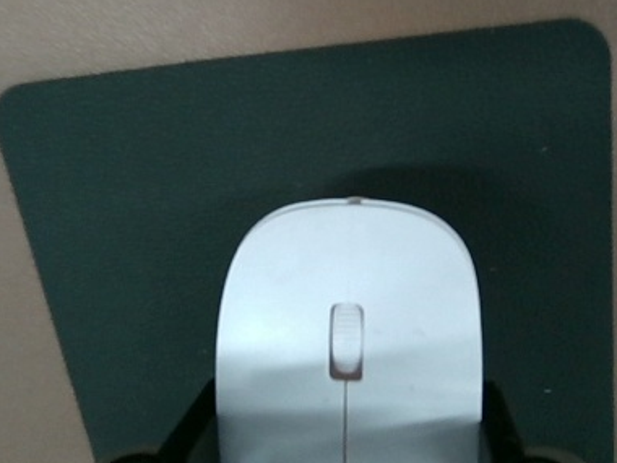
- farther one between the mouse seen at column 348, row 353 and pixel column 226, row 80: pixel column 226, row 80
